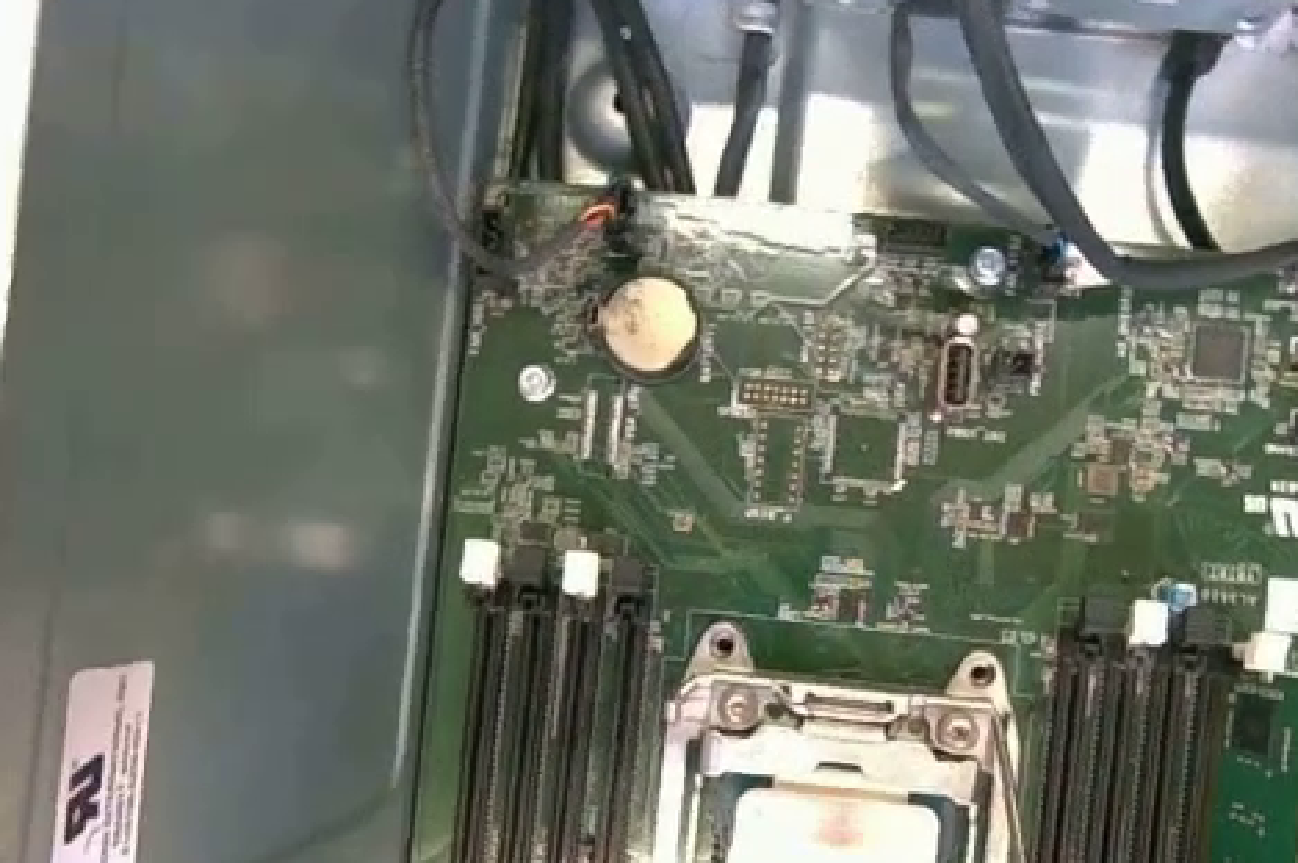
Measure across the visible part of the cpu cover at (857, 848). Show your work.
True size ≈ 7.9 cm
Endpoints: (650, 854), (1021, 845)
Size in pixels = sqrt((1021 - 650)^2 + (854 - 845)^2) = 371 px
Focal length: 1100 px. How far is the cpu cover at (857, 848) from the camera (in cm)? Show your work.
Distance from the camera = focal length * true size / size in pixels = 1100 * 7.9 / 371 = 23.4 cm
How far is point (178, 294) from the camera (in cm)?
13.4
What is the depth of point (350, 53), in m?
0.174
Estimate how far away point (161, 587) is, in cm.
13.7
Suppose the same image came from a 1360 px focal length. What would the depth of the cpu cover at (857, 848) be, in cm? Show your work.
Distance from the camera = focal length * true size / size in pixels = 1360 * 7.9 / 371 = 29.0 cm
